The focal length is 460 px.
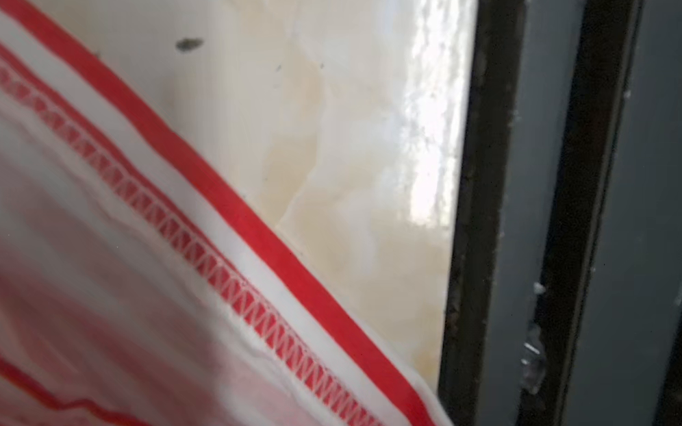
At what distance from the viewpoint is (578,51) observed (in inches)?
3.21

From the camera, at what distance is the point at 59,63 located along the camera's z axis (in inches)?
2.66

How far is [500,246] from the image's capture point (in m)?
0.089

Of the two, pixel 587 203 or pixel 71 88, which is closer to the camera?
pixel 71 88

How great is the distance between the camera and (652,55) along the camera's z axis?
8.2 centimetres

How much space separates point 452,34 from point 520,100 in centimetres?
1.6

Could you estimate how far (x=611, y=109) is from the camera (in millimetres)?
84

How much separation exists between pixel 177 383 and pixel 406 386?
1.76 inches

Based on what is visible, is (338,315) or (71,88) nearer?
(71,88)

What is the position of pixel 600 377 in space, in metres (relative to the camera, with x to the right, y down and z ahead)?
(0.051, 0.031, 0.098)

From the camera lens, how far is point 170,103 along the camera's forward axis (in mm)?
75

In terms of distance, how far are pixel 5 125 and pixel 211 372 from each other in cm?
5.1

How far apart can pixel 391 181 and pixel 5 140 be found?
6.4 centimetres

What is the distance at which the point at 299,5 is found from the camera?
74 millimetres

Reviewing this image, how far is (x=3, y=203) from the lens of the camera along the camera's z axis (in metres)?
0.069

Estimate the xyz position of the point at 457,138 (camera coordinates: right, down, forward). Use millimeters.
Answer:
(19, -12, 83)

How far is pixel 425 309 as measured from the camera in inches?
3.59

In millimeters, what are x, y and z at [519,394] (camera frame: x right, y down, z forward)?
(36, 35, 98)

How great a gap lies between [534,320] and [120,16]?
0.298 feet

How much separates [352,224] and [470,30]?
0.116 feet
